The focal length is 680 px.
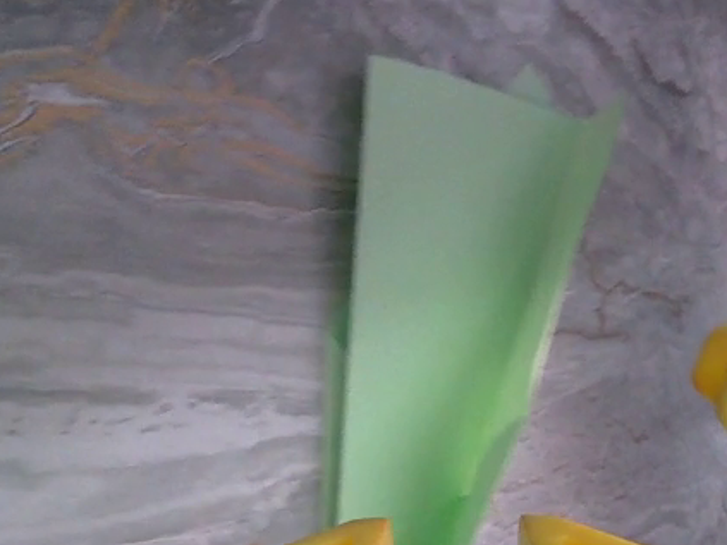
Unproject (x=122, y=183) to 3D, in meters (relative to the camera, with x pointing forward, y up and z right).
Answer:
(0.119, 0.015, -0.040)

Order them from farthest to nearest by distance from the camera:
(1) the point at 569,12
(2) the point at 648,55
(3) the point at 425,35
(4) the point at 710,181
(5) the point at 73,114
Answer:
(4) the point at 710,181 → (2) the point at 648,55 → (1) the point at 569,12 → (3) the point at 425,35 → (5) the point at 73,114

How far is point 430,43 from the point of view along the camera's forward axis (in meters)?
0.158

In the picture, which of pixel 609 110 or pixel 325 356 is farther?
pixel 609 110

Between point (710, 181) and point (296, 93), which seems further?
point (710, 181)

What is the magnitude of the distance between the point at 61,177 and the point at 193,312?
0.031 m

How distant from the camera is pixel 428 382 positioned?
6.47 inches

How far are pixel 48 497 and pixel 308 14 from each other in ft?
0.327

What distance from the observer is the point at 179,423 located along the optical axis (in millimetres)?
127

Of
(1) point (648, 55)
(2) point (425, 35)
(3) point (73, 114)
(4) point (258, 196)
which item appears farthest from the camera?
(1) point (648, 55)

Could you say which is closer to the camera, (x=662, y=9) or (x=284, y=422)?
(x=284, y=422)

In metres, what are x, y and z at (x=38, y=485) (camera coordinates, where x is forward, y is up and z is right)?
(0.114, -0.035, -0.052)

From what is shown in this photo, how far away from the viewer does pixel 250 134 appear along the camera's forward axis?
5.20 inches

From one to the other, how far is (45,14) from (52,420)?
64mm

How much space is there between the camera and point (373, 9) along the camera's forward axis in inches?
5.82

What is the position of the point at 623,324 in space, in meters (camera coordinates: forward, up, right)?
(0.218, -0.017, 0.087)

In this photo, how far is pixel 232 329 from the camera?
0.133 m

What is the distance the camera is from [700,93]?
24.0cm

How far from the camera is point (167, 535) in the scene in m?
0.127

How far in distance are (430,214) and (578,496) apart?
112 mm

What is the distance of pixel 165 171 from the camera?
0.123 meters

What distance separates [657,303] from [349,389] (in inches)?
5.35

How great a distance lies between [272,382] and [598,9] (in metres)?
0.147
